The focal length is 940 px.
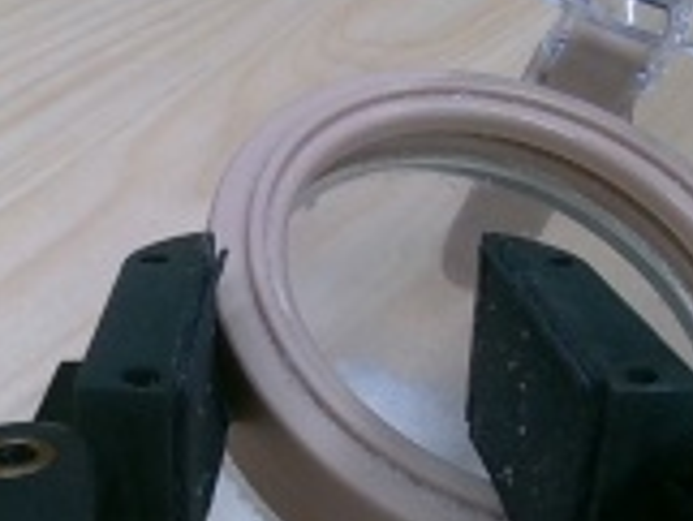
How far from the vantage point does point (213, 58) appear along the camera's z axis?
282mm

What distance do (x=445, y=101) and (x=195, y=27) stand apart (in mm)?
176

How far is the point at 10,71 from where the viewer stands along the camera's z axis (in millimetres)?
258

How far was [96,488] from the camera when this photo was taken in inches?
2.74

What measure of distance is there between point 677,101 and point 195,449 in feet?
0.900

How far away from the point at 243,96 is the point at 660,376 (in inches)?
8.25

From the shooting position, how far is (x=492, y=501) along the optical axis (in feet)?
0.309

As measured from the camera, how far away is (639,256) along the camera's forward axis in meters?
0.136

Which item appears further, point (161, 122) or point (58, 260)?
point (161, 122)

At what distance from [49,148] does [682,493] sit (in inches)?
7.94

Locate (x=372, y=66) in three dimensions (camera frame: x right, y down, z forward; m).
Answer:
(0.007, -0.060, 0.297)

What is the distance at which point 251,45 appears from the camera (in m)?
0.290

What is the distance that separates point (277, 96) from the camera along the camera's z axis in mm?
276

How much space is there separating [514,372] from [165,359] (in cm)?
3.6

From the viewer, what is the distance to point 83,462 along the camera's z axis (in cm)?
7.1

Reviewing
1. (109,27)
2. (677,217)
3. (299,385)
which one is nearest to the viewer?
(299,385)

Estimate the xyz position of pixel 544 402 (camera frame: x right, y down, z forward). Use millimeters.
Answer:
(18, 13, 87)

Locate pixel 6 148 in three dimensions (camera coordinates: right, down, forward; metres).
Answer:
(-0.088, -0.029, 0.238)

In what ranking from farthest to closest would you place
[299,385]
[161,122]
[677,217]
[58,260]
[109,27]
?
[109,27], [161,122], [58,260], [677,217], [299,385]

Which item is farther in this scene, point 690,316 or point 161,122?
point 161,122

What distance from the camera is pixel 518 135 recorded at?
13.4 cm

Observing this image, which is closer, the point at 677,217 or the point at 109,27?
the point at 677,217
